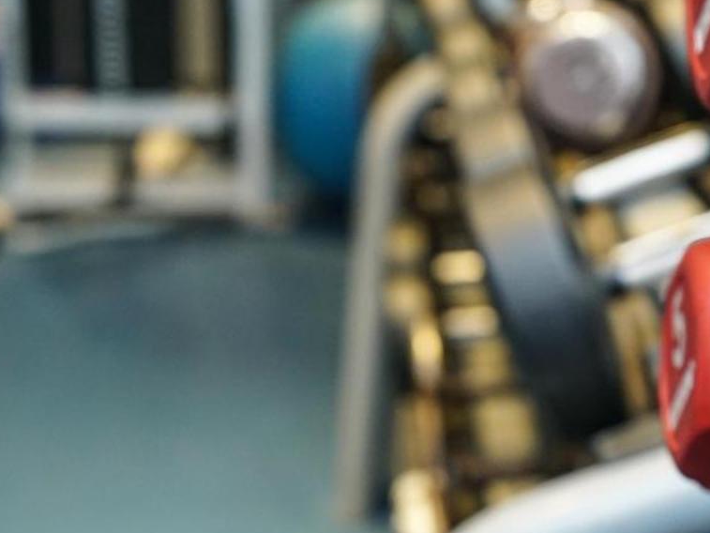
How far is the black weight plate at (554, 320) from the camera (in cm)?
155.2
